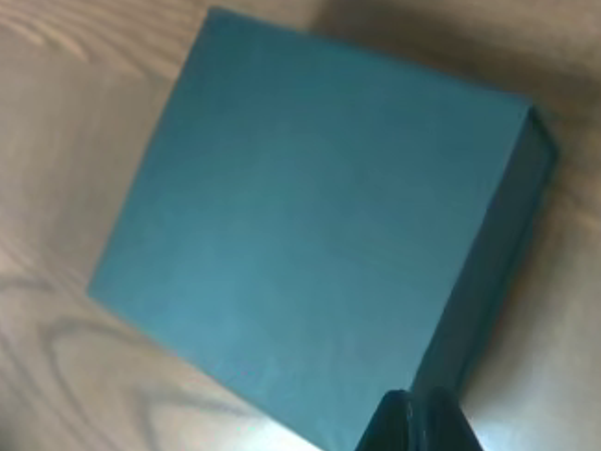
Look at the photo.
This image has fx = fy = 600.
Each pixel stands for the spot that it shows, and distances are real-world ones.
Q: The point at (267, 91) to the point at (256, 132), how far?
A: 2.3 cm
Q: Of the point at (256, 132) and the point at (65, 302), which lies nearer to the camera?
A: the point at (256, 132)
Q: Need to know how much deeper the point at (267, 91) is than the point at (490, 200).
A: 7.4 cm
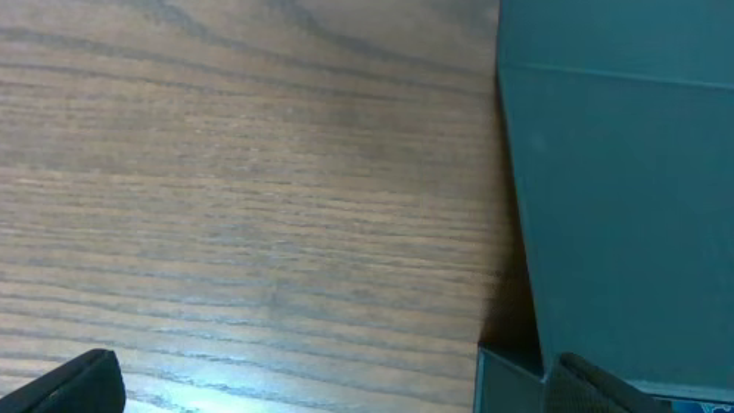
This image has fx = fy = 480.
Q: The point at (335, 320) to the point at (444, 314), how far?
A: 6.2 cm
